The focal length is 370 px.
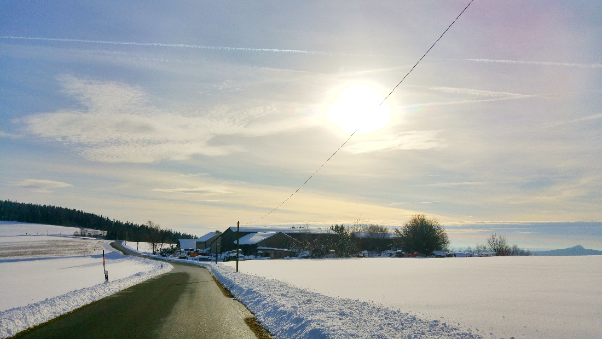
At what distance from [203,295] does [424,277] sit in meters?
19.3

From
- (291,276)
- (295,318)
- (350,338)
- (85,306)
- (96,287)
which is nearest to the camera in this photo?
(350,338)

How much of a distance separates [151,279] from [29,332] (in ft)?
78.2

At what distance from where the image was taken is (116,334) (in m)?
10.4

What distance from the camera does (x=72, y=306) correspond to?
51.6ft

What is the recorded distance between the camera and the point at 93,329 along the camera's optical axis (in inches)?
440

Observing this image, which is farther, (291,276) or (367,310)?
(291,276)

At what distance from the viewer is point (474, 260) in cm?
6956

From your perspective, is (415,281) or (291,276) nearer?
(415,281)

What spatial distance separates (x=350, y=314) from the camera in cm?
1311

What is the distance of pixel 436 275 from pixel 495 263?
2646 cm

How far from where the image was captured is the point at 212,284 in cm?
2870

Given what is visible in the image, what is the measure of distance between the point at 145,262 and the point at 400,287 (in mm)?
62096

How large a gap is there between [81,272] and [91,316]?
36.3 meters

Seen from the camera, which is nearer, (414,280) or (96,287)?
(96,287)

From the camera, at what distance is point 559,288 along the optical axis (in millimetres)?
21531

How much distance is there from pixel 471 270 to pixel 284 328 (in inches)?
1351

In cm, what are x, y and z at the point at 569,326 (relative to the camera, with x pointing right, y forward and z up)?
(852, 1173, -497)

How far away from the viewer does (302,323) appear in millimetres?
11609

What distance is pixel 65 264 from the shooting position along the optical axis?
63.0 meters

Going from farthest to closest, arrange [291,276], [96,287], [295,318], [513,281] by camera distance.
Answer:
1. [291,276]
2. [513,281]
3. [96,287]
4. [295,318]

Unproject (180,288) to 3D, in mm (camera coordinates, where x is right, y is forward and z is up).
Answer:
(-8085, 24875, -7993)

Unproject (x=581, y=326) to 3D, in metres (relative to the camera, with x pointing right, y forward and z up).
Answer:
(8.88, 11.70, -4.96)
